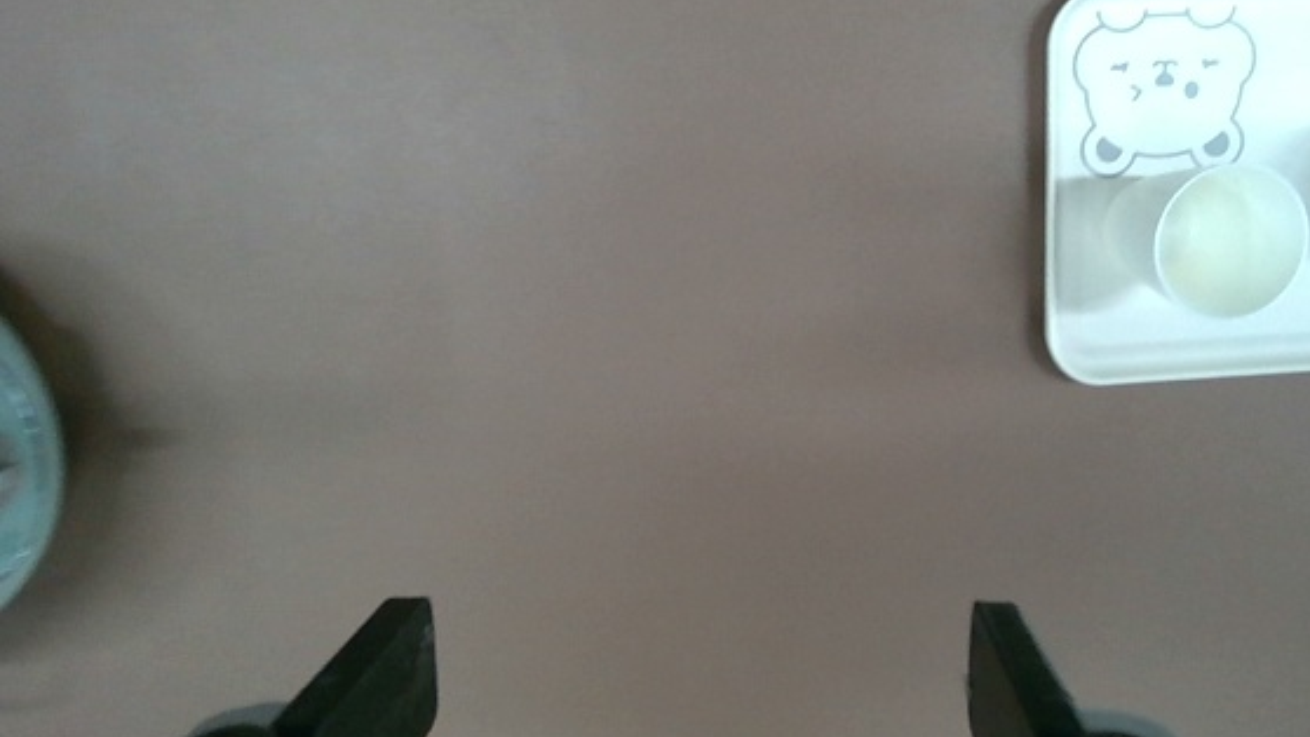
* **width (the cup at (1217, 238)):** 9.7 centimeters.
